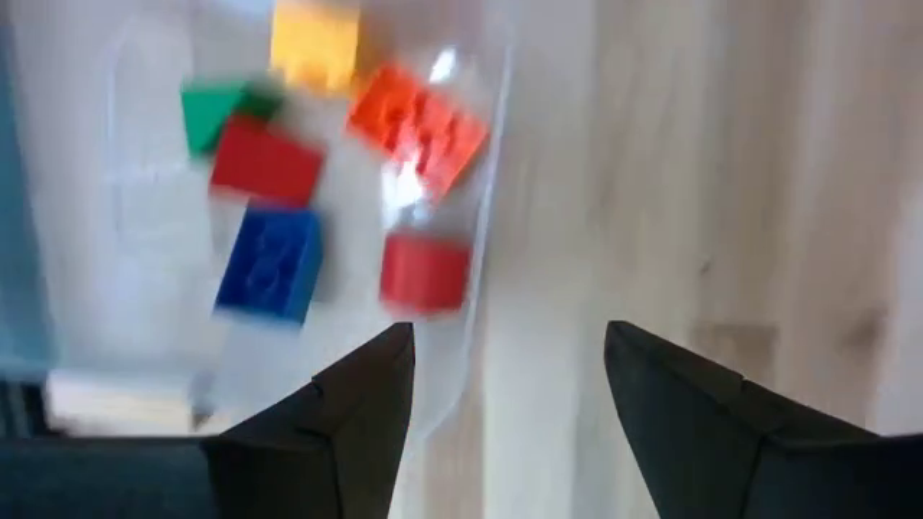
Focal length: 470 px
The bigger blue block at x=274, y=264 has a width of 3.6 cm.
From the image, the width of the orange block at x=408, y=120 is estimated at 3.1 cm.
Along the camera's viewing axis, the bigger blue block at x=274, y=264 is 19.7 cm out.
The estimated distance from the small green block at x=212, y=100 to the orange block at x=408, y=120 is 7.7 cm.
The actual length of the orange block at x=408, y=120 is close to 4.8 cm.
